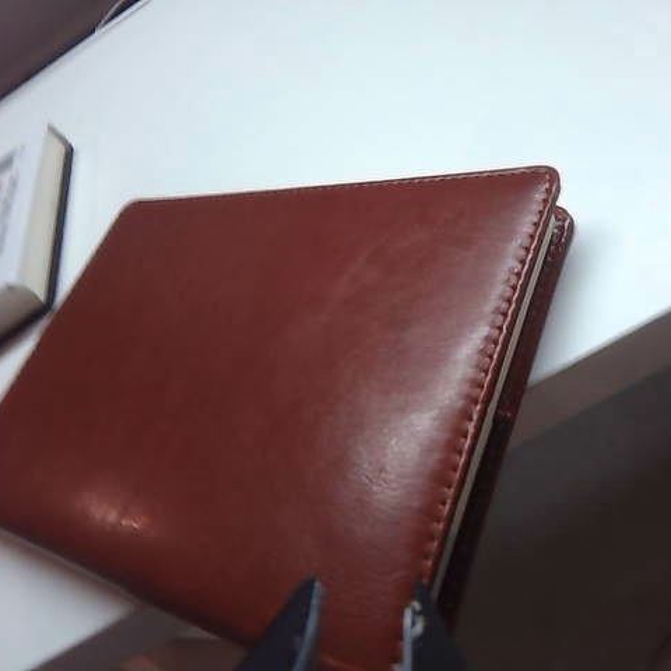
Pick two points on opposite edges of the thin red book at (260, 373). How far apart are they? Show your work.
True size: about 15.0 cm
Endpoints: (186, 619), (316, 188)
Apparent size = sqrt((316 - 186)^2 + (619 - 188)^2) = 450 px
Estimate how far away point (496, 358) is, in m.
0.16
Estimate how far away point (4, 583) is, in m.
0.23
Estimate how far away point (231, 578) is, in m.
0.16
